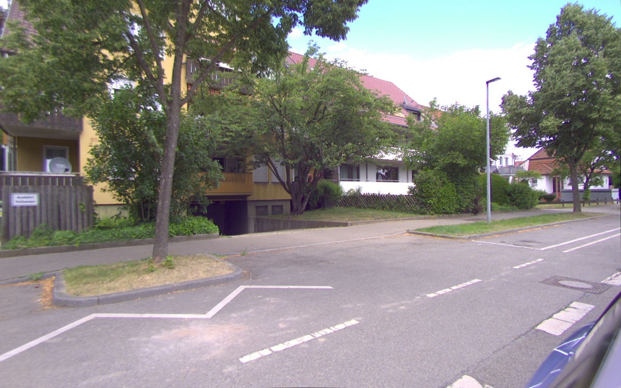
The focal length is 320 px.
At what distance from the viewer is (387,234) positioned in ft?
36.1

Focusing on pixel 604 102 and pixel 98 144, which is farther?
pixel 604 102

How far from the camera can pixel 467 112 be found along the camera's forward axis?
1891 cm

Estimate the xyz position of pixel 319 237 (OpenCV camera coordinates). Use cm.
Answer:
(42, 144, 1016)

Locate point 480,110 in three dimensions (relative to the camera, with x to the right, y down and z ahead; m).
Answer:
(10.03, -4.43, 18.54)

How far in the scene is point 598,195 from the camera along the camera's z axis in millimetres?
38176

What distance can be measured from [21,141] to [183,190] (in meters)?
9.53

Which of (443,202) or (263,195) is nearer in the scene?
(443,202)

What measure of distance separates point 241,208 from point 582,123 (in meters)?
19.9

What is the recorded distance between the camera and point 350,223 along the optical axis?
12849mm

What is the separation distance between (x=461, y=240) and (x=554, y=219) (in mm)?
9303

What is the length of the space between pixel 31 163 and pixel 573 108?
2761 cm

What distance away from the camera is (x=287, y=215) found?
52.1 feet

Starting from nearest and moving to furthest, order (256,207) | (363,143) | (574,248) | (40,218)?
(40,218)
(574,248)
(363,143)
(256,207)

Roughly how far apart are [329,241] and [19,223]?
7.86 metres

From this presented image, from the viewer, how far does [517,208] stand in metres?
21.8

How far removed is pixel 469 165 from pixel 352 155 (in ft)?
30.8

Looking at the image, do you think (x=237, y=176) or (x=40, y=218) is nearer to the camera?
(x=40, y=218)

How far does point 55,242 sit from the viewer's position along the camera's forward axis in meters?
7.42

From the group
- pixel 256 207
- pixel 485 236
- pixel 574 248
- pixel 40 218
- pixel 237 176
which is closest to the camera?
pixel 40 218

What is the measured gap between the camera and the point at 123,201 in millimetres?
9480

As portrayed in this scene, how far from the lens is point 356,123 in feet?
39.6

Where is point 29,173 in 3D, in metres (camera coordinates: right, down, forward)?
(-10.18, -0.61, 11.82)
